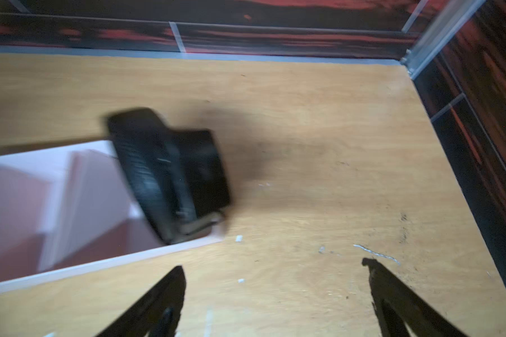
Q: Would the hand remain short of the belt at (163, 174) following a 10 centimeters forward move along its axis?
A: nope
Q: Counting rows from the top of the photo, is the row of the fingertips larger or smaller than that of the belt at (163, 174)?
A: larger
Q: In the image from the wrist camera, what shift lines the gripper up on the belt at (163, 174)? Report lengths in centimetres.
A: 7.8 centimeters left / 2.3 centimeters up
